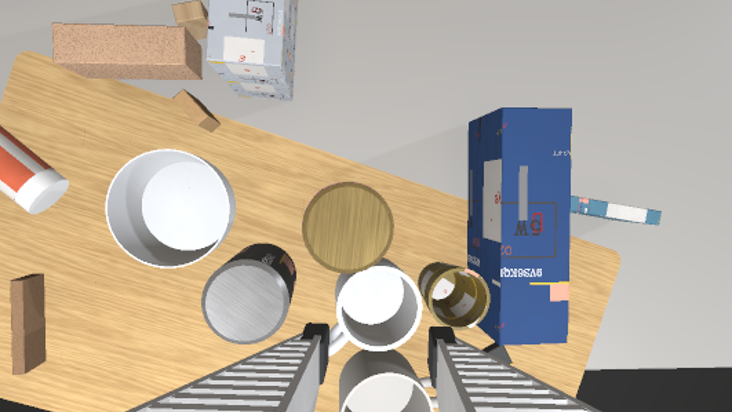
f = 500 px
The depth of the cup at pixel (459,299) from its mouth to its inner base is 8.0cm.
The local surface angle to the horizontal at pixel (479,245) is 90 deg.
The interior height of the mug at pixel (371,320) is 6.9cm.
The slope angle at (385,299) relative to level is 0 deg.
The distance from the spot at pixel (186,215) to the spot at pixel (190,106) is 11.2cm.
